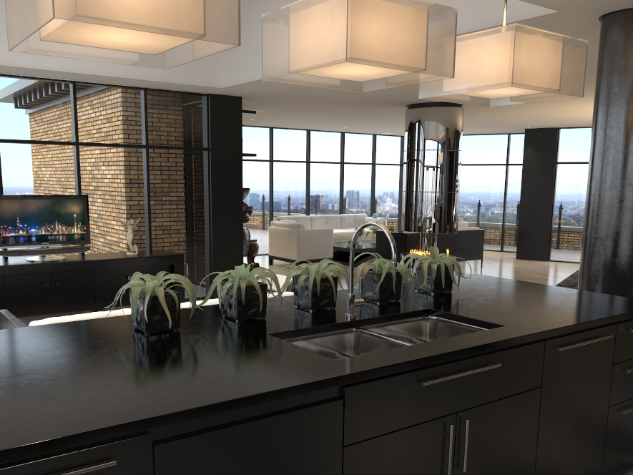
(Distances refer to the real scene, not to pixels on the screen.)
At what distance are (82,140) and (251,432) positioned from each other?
6669 mm

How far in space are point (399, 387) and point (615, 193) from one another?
2926 millimetres

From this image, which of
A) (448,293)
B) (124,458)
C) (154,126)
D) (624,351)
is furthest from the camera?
(154,126)

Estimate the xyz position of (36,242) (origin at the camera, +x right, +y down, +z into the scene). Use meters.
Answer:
(-3.07, 0.06, 6.90)

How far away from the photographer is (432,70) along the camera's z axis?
2456mm

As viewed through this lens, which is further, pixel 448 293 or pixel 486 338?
pixel 448 293

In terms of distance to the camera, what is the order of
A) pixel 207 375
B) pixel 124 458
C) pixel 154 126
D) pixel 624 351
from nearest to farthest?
pixel 124 458 → pixel 207 375 → pixel 624 351 → pixel 154 126

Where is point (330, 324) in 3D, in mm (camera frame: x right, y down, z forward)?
(55, 354, 2549)

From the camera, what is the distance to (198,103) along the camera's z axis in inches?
333

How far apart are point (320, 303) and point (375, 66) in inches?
40.3

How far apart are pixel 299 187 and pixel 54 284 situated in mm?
8092

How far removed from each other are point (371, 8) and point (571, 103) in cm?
771

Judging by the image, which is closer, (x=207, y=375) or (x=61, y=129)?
(x=207, y=375)

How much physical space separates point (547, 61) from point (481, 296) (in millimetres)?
1139

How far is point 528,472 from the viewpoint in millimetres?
2510

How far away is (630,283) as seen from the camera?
4236 mm

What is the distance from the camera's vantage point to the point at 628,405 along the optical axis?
2.95m

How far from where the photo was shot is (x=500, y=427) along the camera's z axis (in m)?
2.37

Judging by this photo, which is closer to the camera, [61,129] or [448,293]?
[448,293]

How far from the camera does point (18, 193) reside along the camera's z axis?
7208 millimetres

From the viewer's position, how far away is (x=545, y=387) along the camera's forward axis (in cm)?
252

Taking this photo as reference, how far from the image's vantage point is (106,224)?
7.84m

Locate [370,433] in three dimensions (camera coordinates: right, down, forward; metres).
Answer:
(0.17, 0.62, 1.96)
